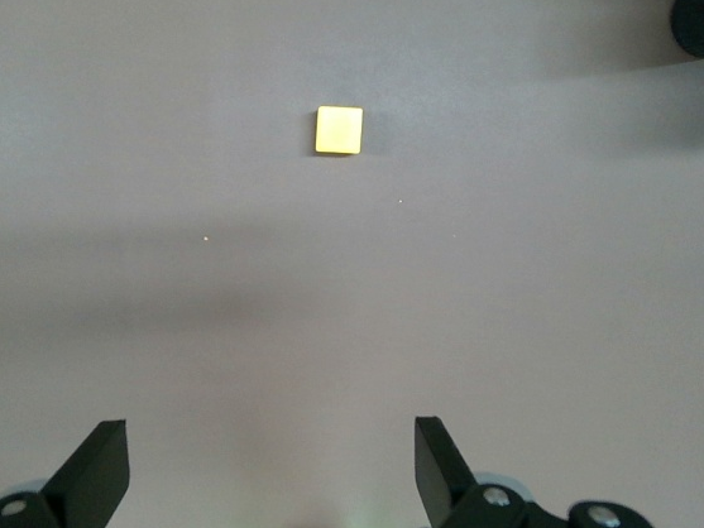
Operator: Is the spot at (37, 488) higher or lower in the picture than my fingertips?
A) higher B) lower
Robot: B
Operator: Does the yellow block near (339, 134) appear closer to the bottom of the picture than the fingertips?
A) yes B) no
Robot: B
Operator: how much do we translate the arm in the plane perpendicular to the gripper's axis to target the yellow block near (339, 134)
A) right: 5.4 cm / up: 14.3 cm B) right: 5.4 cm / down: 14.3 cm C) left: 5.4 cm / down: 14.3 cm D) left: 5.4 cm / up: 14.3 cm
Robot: A
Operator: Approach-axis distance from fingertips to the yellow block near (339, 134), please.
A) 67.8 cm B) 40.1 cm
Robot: B
